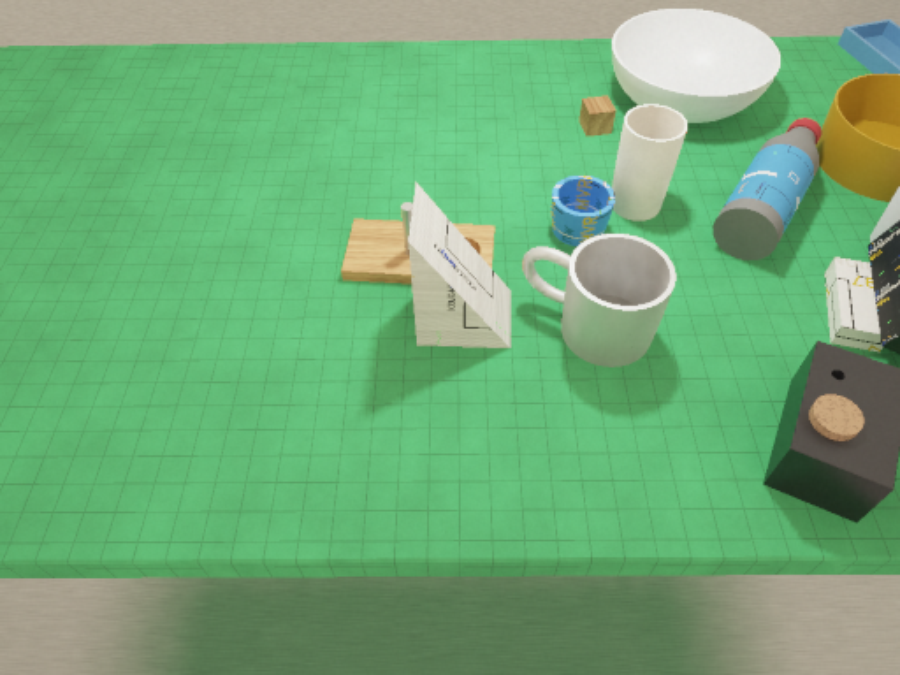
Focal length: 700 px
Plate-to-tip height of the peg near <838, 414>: 0.7 cm
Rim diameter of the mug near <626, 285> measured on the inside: 6.8 cm
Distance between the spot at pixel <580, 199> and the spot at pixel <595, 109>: 12.6 cm
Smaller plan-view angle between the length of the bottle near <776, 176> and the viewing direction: 35°
